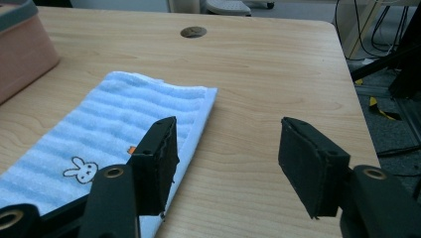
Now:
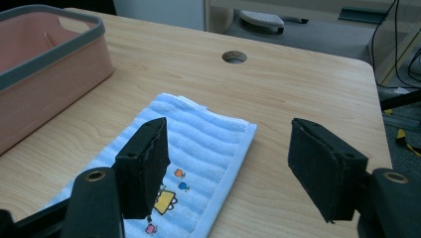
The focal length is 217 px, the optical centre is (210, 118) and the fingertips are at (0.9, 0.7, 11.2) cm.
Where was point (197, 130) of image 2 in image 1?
[152, 104]
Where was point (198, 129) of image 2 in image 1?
[153, 102]
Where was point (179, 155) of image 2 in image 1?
[132, 131]
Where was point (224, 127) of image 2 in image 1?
[183, 97]
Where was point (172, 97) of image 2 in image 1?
[122, 74]
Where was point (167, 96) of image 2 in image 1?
[117, 74]
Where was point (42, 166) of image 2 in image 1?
out of view
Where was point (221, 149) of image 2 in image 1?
[180, 119]
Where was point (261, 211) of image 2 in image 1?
[229, 177]
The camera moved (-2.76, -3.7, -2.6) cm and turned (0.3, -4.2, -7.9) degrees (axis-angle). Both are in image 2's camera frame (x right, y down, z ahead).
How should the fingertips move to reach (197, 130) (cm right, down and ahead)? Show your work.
Match in image 1: (152, 104)
Lens distortion: small
Corrected for the turn = (152, 104) rotated by (-0.3, 4.2, 7.9) degrees = (171, 99)
Shift in y = 99 - 130 = -31 px
Pixels from centre = 99 - 118 = -19 px
Depth = (focal length * move down - pixels from centre * move ahead) / shift = (217 * (-3.7) - (-19) * (-2.6)) / (-31) = (-802.9 - 49.4) / (-31) = -852.3 / (-31) = 27.5 cm
Right of the camera = (x - centre x) * depth / focal length = (197 - 210) * 27.5 / 217 = -1.6 cm
Down from the camera = (y - centre y) * depth / focal length = (130 - 118) * 27.5 / 217 = 1.5 cm
Offset = (right, down, depth) - fingertips = (-1.6, 1.5, 27.5) - (0.9, 0.7, 11.2) = (-2.5, 0.8, 16.3) cm
Between the fingers? no
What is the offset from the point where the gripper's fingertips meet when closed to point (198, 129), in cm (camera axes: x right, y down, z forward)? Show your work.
Match in image 1: (153, 102)
Lens distortion: small
Corrected for the turn = (153, 102) rotated by (-0.3, 4.2, 7.9) degrees = (172, 97)
Shift in y = 97 - 129 = -32 px
Pixels from centre = 97 - 118 = -21 px
Depth = (focal length * move down - pixels from centre * move ahead) / shift = (217 * (-3.7) - (-21) * (-2.6)) / (-32) = (-802.9 - 54.6) / (-32) = -857.5 / (-32) = 26.8 cm
Right of the camera = (x - centre x) * depth / focal length = (198 - 210) * 26.8 / 217 = -1.5 cm
Down from the camera = (y - centre y) * depth / focal length = (129 - 118) * 26.8 / 217 = 1.4 cm
Offset = (right, down, depth) - fingertips = (-1.5, 1.4, 26.8) - (0.9, 0.7, 11.2) = (-2.4, 0.7, 15.6) cm
Between the fingers? no
